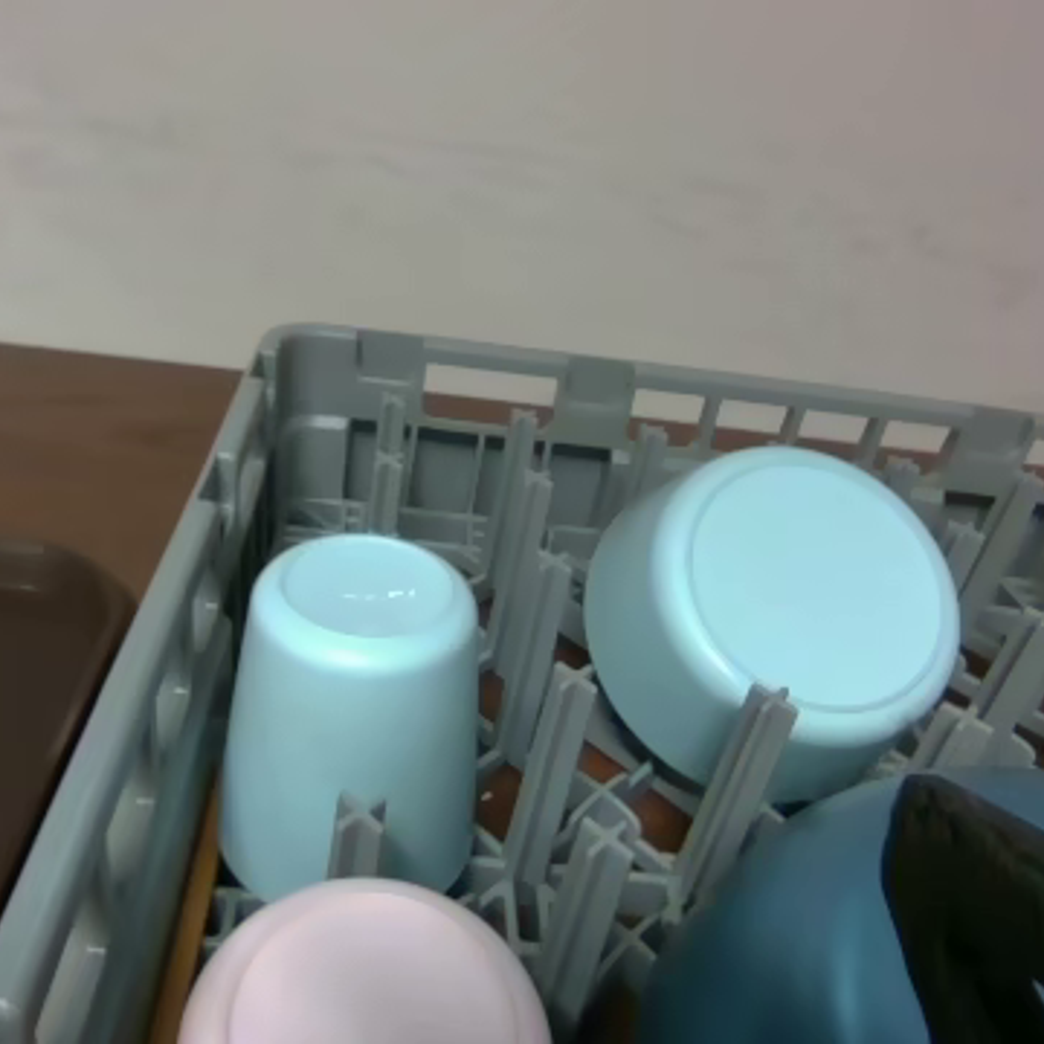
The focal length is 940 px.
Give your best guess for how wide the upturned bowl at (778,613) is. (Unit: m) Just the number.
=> 0.112
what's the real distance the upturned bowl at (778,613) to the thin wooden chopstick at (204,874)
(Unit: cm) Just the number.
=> 18.1
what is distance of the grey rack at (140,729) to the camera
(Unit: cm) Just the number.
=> 21.0
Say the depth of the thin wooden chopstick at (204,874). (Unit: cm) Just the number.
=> 25.9
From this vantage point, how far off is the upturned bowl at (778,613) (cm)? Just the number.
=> 27.9
